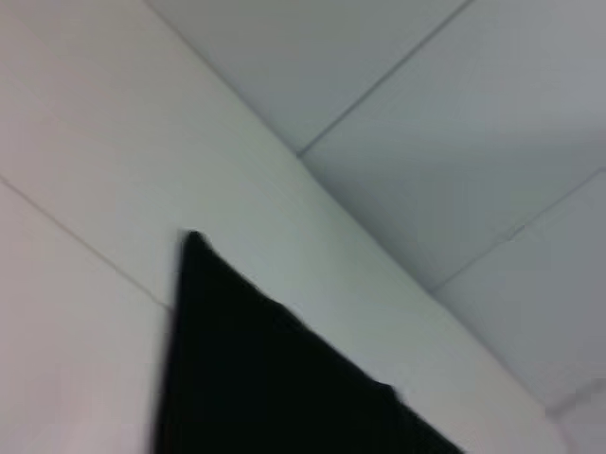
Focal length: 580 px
Is it the spot at pixel x=370, y=252 or the spot at pixel x=121, y=275 that's closer to the camera?

The spot at pixel x=121, y=275

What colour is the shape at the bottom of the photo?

Black.

Does the point @ x=266, y=379 fall at a range of less than 90 cm from the camera? Yes or no?

Yes

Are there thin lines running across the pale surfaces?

Yes, several.

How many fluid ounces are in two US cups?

16 fluid ounces.

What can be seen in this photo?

Pale panel-like or tiled surfaces with thin seams, and a dark shape at the bottom.

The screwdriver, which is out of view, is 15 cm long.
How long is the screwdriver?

The screwdriver is 15 cm long.

